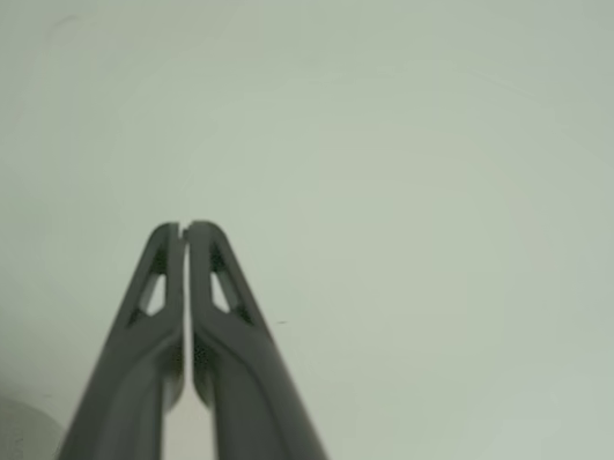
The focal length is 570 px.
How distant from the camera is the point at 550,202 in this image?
0.715m

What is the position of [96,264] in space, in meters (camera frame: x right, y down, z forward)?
(-0.258, 0.044, 0.668)

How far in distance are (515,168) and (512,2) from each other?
18.6cm

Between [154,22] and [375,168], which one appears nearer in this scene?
[154,22]

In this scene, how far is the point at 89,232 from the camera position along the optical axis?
63.8 centimetres

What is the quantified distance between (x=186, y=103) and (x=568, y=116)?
0.395 metres

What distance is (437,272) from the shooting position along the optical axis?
2.487 feet

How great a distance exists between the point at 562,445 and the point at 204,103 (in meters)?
0.817

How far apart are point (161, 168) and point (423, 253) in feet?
1.104

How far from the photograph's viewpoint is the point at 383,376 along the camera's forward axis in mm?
867

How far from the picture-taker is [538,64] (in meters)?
0.607

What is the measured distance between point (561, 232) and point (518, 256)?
0.174 ft

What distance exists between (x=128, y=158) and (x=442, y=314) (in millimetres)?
461

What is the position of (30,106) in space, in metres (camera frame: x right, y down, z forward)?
(-0.283, -0.128, 0.533)

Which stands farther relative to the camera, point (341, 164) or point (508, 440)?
point (508, 440)

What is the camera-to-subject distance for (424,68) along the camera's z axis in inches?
23.25

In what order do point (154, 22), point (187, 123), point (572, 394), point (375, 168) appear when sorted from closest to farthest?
1. point (154, 22)
2. point (187, 123)
3. point (375, 168)
4. point (572, 394)

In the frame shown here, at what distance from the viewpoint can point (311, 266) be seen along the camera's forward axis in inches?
28.43

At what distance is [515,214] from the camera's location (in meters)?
0.719

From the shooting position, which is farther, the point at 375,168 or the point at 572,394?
the point at 572,394

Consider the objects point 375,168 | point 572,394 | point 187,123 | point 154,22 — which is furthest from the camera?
point 572,394

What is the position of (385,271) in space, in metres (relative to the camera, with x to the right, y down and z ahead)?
(0.092, 0.050, 0.744)

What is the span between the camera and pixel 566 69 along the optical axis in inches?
24.22
